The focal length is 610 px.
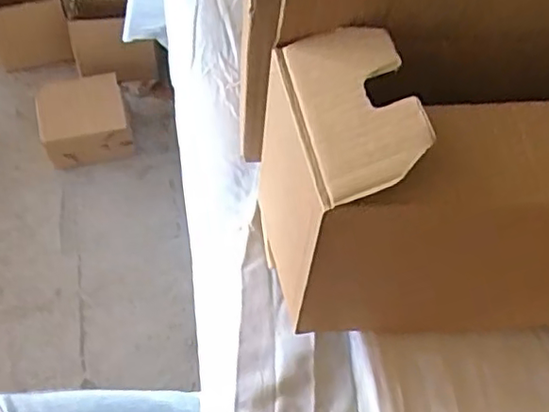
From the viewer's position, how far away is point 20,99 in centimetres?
136.1

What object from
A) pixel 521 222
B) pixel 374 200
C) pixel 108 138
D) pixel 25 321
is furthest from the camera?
pixel 108 138

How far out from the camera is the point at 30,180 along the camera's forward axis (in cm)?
126.3

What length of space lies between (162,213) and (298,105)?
3.147 ft

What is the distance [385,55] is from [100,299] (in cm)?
94.1

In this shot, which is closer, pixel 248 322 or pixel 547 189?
pixel 547 189

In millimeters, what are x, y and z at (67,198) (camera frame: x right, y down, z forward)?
(-443, -14, 1267)

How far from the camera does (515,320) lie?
46.5 cm

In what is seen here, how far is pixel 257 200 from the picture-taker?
0.531m

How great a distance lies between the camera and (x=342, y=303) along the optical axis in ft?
1.416

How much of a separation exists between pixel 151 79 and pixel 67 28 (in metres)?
0.212

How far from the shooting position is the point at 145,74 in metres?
1.430

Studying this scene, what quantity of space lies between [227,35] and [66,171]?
74.7 cm

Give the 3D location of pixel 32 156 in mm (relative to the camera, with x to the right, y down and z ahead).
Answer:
(-515, -104, 1264)

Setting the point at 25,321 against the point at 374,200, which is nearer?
the point at 374,200

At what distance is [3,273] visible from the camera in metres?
1.153

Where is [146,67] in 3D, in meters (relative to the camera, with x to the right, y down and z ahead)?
(-0.299, -0.313, 1.417)

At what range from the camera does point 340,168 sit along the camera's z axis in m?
0.336

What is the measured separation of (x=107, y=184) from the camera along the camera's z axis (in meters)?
1.279

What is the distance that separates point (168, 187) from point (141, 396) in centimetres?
78.3

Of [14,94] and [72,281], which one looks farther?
[14,94]

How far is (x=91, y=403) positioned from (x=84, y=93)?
0.911 metres

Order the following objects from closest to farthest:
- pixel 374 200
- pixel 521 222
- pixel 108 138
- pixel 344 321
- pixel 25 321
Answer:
pixel 374 200, pixel 521 222, pixel 344 321, pixel 25 321, pixel 108 138
